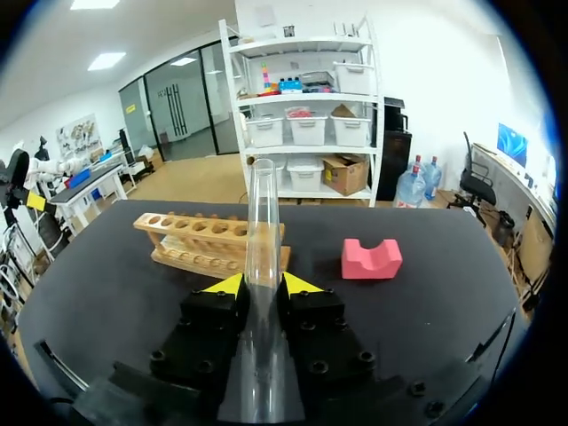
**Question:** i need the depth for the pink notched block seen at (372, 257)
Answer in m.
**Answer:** Approximately 0.228 m

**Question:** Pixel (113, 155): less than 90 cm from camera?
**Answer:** No

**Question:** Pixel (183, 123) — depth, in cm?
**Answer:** Approximately 314.6 cm

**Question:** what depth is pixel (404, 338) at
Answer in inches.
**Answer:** Approximately 5.3 in

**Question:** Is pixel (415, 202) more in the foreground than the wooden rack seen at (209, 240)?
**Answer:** No

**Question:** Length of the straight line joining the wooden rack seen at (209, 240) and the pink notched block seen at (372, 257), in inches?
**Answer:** Approximately 8.6 in

